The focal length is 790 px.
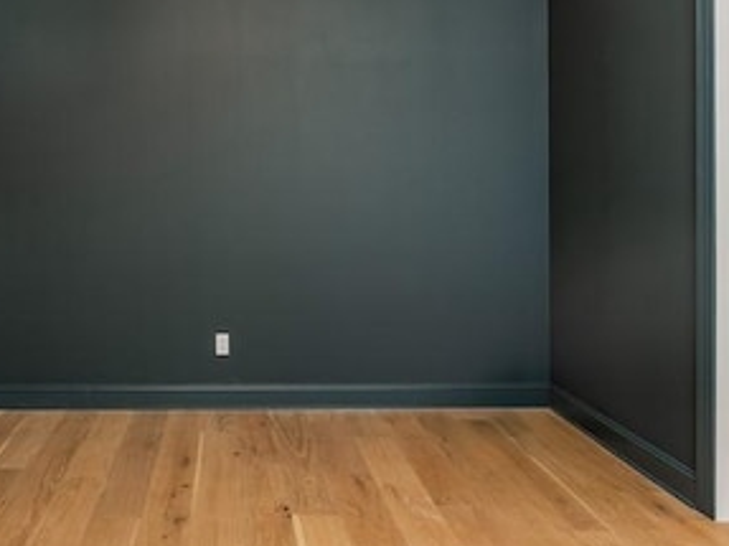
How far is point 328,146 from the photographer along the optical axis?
4404 mm

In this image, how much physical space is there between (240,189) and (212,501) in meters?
1.81

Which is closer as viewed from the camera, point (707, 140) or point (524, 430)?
point (707, 140)

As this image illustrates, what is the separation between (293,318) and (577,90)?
1907 millimetres

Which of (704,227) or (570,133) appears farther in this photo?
(570,133)

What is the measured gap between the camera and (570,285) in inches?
176

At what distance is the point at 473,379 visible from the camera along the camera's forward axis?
468cm

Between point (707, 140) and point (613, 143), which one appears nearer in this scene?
point (707, 140)

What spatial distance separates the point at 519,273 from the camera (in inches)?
184

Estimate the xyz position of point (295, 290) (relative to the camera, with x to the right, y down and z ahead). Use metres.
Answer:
(-0.40, 0.09, 4.46)

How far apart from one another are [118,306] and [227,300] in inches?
24.0

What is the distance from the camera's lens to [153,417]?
4.20 meters

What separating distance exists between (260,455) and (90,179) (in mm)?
1752

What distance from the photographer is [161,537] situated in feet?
9.20

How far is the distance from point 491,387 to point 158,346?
1857 millimetres

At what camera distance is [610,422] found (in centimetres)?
404

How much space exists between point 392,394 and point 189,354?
1.15m

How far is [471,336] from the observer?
466 centimetres

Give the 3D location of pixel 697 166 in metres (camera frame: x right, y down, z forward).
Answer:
(1.22, -0.42, 3.26)

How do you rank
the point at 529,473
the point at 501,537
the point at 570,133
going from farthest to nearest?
the point at 570,133
the point at 529,473
the point at 501,537

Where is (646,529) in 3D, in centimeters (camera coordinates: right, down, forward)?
(96, 89, 317)

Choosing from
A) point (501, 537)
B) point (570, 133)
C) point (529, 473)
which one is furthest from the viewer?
point (570, 133)

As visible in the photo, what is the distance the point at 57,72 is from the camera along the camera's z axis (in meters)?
4.07
